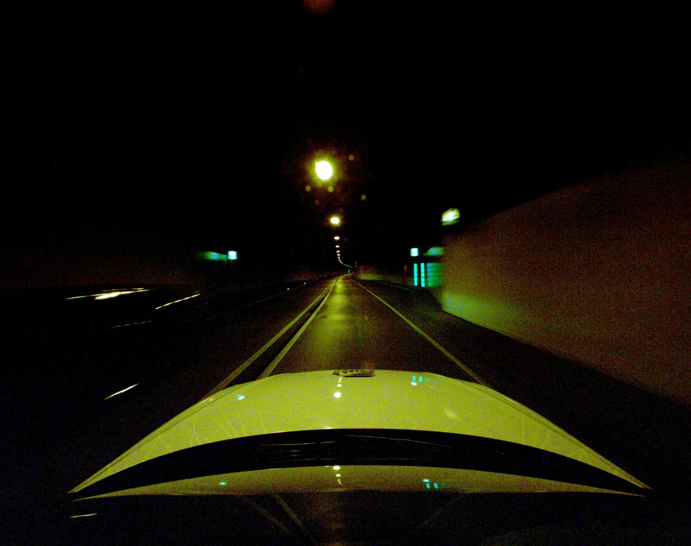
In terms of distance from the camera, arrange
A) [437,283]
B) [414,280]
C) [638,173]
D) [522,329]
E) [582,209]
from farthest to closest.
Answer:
[414,280]
[437,283]
[522,329]
[582,209]
[638,173]

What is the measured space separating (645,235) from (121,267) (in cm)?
1060

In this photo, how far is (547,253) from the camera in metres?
4.24

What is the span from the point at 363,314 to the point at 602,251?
21.9ft

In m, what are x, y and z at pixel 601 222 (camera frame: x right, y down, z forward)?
(3.23, -0.62, 3.32)

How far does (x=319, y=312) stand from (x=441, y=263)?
497 cm

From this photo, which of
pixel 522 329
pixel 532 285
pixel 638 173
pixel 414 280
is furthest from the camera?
pixel 414 280

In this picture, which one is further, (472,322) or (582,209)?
(472,322)

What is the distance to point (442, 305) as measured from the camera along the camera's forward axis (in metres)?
9.61

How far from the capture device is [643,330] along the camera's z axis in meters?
2.87

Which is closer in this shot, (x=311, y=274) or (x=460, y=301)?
(x=460, y=301)

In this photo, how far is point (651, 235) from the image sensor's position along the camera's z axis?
2.78 m

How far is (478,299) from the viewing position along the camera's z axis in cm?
661

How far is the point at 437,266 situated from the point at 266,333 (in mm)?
7917

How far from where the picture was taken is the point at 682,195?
99.0 inches

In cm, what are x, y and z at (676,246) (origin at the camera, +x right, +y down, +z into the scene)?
(326, -25, 258)

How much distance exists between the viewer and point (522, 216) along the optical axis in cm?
481

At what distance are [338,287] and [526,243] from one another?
20.1 metres

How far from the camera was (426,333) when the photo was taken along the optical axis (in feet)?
20.5

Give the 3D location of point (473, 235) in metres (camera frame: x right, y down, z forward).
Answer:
(3.19, -0.94, 6.73)

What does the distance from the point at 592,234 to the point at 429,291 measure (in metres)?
12.1

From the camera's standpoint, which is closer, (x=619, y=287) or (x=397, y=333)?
(x=619, y=287)

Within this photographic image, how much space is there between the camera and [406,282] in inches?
957
